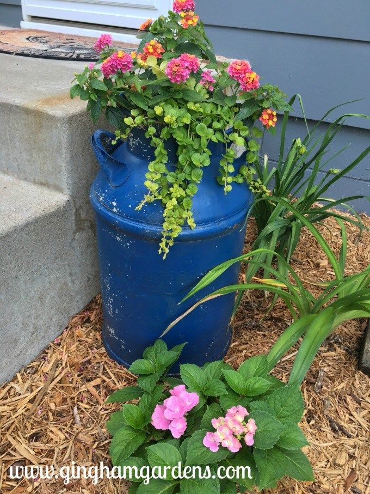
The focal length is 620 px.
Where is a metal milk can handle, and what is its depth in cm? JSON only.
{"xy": [106, 158], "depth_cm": 127.0}
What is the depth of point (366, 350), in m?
1.504
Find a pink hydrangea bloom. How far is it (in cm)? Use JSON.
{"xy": [231, 430], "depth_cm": 112.1}
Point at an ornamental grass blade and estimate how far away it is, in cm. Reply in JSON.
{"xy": [312, 344], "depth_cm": 124.7}
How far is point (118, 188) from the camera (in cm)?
127.4
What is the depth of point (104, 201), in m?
1.286
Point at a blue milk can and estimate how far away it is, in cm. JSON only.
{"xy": [142, 265], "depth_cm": 129.7}
